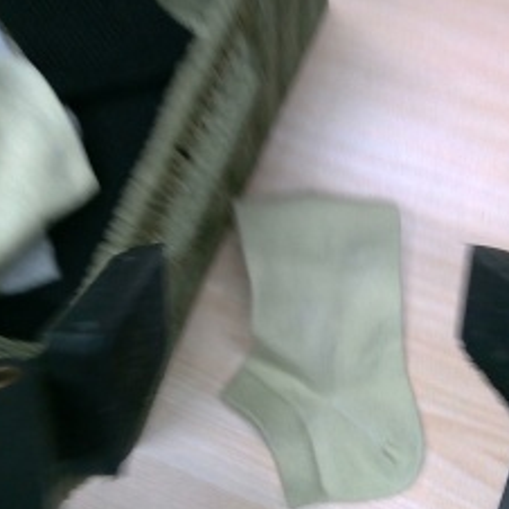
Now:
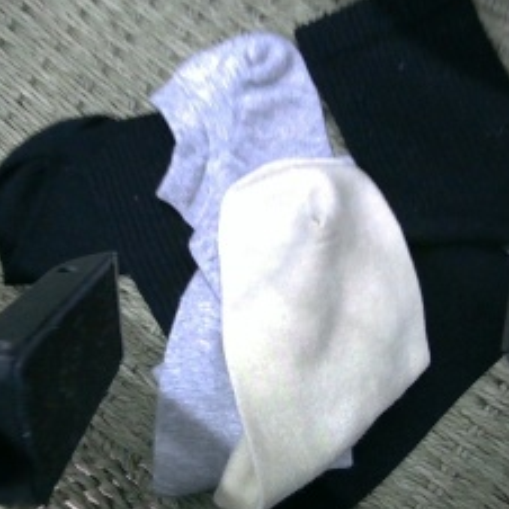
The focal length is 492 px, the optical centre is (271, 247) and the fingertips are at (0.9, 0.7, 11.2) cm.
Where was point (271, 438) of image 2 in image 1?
out of view
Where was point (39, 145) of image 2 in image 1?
out of view
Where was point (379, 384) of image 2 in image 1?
[39, 192]
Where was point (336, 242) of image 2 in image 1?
out of view
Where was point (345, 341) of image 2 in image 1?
[4, 165]
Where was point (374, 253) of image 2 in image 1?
[23, 101]
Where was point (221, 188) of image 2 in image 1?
out of view
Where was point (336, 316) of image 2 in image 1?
out of view
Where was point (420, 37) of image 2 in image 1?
out of view
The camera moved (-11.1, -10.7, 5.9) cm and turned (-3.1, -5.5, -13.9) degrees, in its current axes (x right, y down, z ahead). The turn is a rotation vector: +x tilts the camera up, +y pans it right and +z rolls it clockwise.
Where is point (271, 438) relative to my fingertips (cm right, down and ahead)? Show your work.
Same point in image 1: out of view, so can't triangulate
Depth by eye: about 15.7 cm
Right of the camera = (x - centre x) * depth / focal length = (271 - 271) * 15.7 / 492 = 0.0 cm
Down from the camera = (y - centre y) * depth / focal length = (438 - 247) * 15.7 / 492 = 6.1 cm
Offset = (right, down, depth) - fingertips = (0.0, 6.1, 15.7) - (0.9, 0.7, 11.2) = (-0.9, 5.4, 4.5) cm
Between the fingers? no
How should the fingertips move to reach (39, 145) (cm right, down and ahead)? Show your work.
Same point in image 1: out of view, so can't triangulate
Depth by eye: about 21.7 cm
Right of the camera = (x - centre x) * depth / focal length = (39 - 271) * 21.7 / 492 = -10.2 cm
Down from the camera = (y - centre y) * depth / focal length = (145 - 247) * 21.7 / 492 = -4.5 cm
Offset = (right, down, depth) - fingertips = (-10.2, -4.5, 21.7) - (0.9, 0.7, 11.2) = (-11.1, -5.2, 10.5) cm
Between the fingers? no
